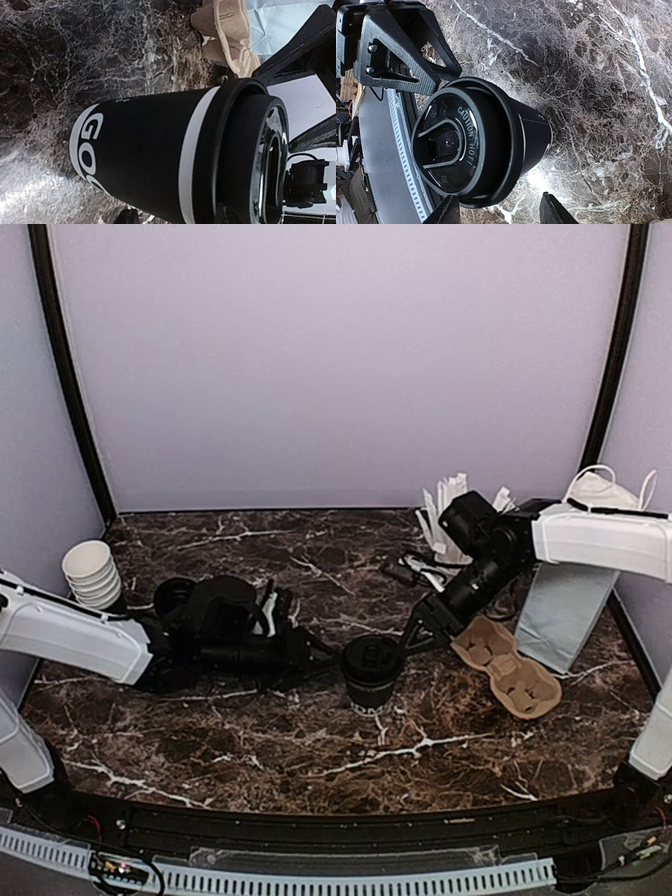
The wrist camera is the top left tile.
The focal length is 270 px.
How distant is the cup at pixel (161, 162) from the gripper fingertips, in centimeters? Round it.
About 3cm straight-line.
